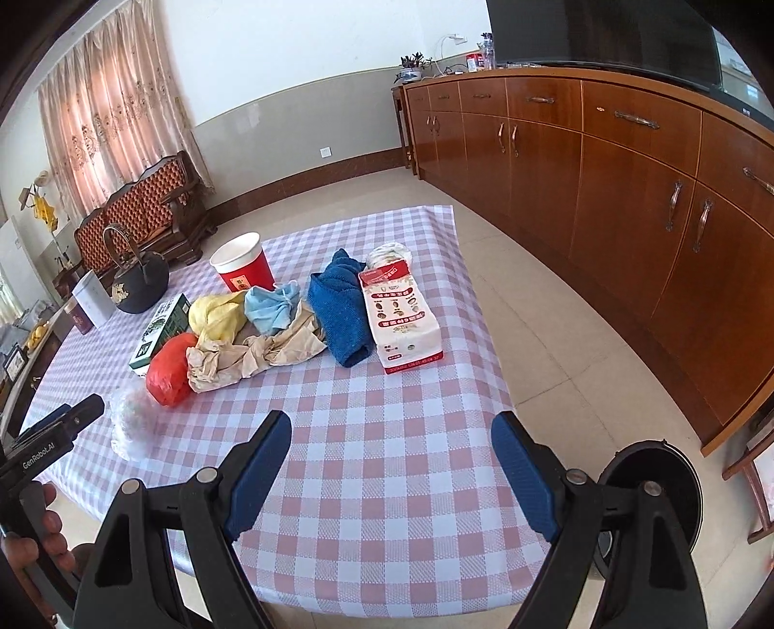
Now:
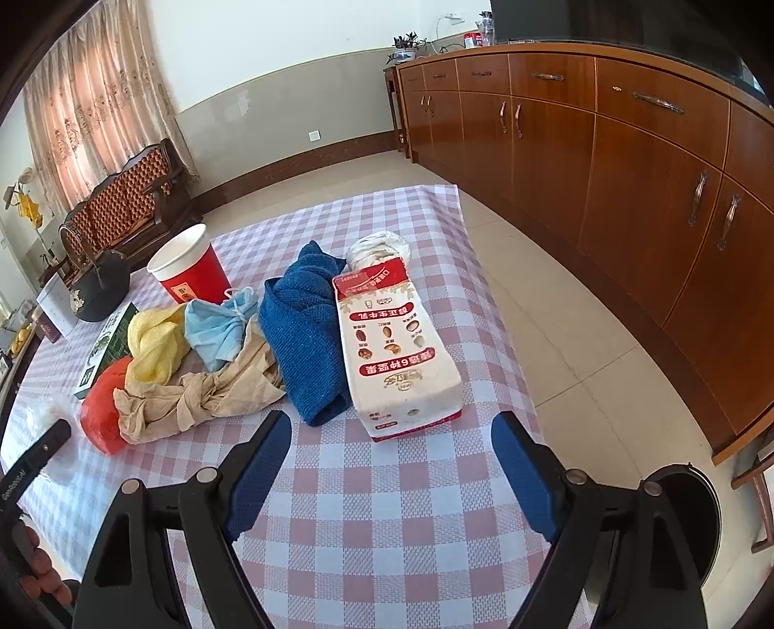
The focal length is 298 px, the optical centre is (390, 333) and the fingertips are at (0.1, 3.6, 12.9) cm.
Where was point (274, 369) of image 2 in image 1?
[318, 331]
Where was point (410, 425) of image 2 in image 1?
[410, 358]
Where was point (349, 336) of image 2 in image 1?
[371, 307]
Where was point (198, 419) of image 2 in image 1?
[259, 366]
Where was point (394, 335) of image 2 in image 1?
[399, 306]
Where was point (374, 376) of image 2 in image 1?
[387, 327]
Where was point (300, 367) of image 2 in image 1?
[338, 328]
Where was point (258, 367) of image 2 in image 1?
[308, 328]
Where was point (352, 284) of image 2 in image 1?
[372, 277]
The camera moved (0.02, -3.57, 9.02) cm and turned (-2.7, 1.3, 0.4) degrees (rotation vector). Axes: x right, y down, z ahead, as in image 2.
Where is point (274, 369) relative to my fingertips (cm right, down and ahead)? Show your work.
In image 1: (318, 331)
Lens distortion: small
Corrected for the turn = (318, 331) rotated by (2.7, -1.3, -0.4) degrees = (311, 317)
Disparity in y = 317 − 369 = -52 px
Pixels from centre = 317 − 333 = -16 px
Depth = (focal length × move down − pixels from centre × move ahead) / disparity = (298 × (-3.57) − (-16) × 9.02) / (-52) = (-1063.86 − (-144.32)) / (-52) = -919.54 / (-52) = 17.7 cm
Right of the camera ≈ -7.3 cm
Down from the camera ≈ 2.3 cm
From the fingertips = (right, down, depth) − fingertips = (-7.3, 2.3, 17.7) − (0.1, 3.6, 12.9) = (-7.4, -1.3, 4.8) cm
Would the fingertips close on that exact spot? no
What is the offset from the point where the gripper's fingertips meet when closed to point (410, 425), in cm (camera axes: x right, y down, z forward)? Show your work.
In image 1: (410, 358)
Lens distortion: small
Corrected for the turn = (410, 358) rotated by (2.7, -1.3, -0.4) degrees = (403, 344)
Disparity in y = 344 − 425 = -81 px
Pixels from centre = 344 − 333 = 11 px
Depth = (focal length × move down − pixels from centre × move ahead) / disparity = (298 × (-3.57) − 11 × 9.02) / (-81) = (-1063.86 − 99.22) / (-81) = -1163.08 / (-81) = 14.4 cm
Right of the camera ≈ 1.0 cm
Down from the camera ≈ 4.6 cm
From the fingertips = (right, down, depth) − fingertips = (1.0, 4.6, 14.4) − (0.1, 3.6, 12.9) = (0.9, 1.0, 1.5) cm
Would the fingertips close on that exact spot? maybe
